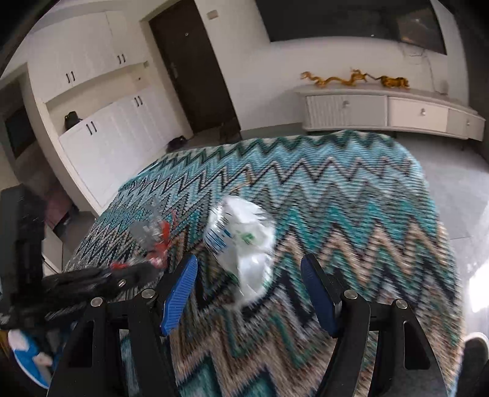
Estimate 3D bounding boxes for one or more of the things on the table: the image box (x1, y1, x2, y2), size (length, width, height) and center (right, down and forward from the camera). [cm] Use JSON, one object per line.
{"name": "white plastic bag", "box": [204, 196, 275, 306], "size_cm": [7.8, 5.3, 4.6], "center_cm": [0.0, 4.0, 14.6]}

